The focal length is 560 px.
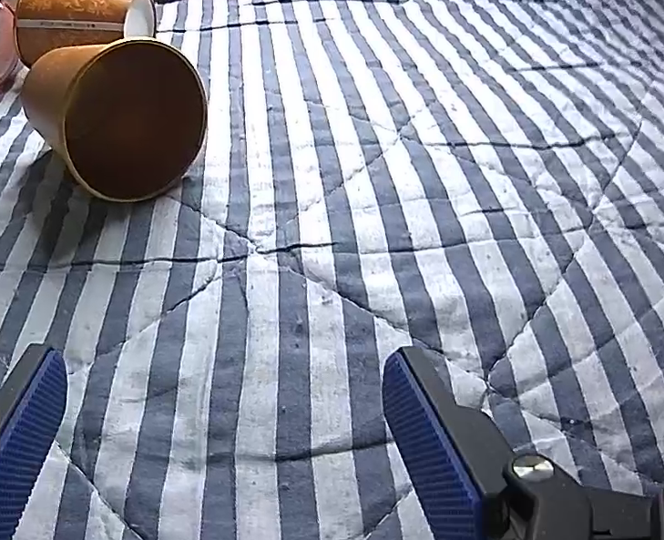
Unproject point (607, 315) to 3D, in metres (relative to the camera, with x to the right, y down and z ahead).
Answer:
(0.102, 0.019, 0.188)

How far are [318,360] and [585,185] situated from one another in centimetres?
15.2

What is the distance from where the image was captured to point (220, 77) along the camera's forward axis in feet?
1.082

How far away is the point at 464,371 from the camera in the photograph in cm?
17.6

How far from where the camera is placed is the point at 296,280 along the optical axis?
205 millimetres

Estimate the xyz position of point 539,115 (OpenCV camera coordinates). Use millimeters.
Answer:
(116, -80, 286)

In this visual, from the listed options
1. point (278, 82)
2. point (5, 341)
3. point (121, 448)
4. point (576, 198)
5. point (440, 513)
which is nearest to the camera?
point (440, 513)

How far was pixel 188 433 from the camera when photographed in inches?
6.28

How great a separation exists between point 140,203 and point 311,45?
7.44 inches

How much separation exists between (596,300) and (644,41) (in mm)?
292

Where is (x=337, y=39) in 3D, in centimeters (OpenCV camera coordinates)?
(0.8, -15.8, 36.8)

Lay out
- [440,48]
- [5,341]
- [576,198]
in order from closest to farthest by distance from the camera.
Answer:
1. [5,341]
2. [576,198]
3. [440,48]

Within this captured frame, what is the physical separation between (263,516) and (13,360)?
10.6 centimetres

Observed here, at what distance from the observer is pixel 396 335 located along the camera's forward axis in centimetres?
18.6

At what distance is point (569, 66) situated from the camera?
13.13 inches

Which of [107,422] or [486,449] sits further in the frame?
[107,422]

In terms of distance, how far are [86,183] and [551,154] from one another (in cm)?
21.8

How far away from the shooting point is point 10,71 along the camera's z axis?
34.2cm

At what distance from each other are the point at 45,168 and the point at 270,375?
0.583 ft

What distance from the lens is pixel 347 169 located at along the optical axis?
0.837 ft

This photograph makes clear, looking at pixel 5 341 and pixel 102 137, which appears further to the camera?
pixel 102 137

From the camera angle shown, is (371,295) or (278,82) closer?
(371,295)

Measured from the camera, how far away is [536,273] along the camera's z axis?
20.4 centimetres
